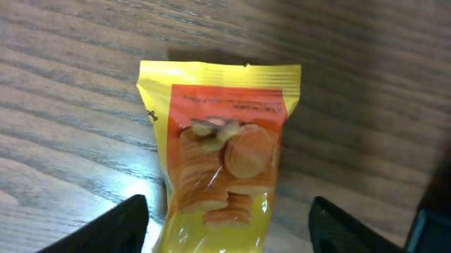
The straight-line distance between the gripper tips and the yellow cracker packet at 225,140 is 3.1 cm.
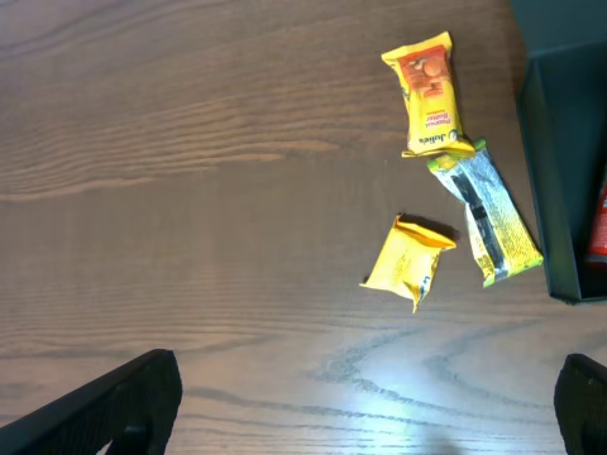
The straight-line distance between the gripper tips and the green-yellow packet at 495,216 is 27.7 cm.
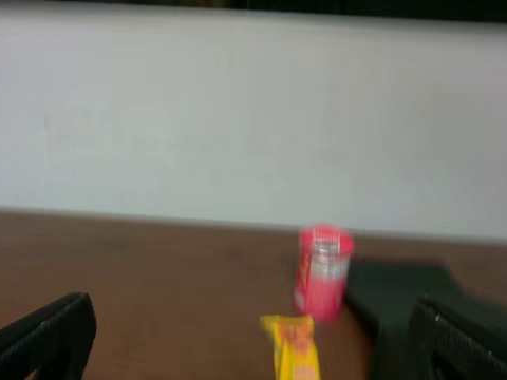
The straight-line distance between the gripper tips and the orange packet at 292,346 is 30.5 cm.
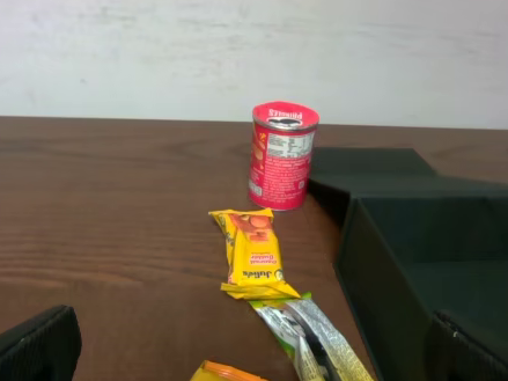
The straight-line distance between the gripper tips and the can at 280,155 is 30.1 cm.
